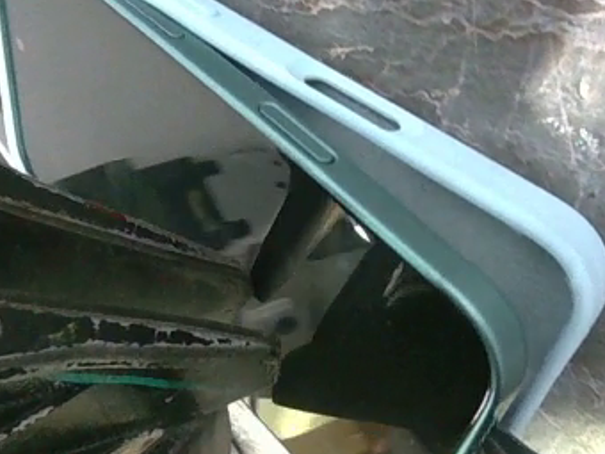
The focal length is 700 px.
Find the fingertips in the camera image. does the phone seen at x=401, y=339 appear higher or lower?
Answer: higher
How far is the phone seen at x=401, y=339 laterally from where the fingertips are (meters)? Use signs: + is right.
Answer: 0.011
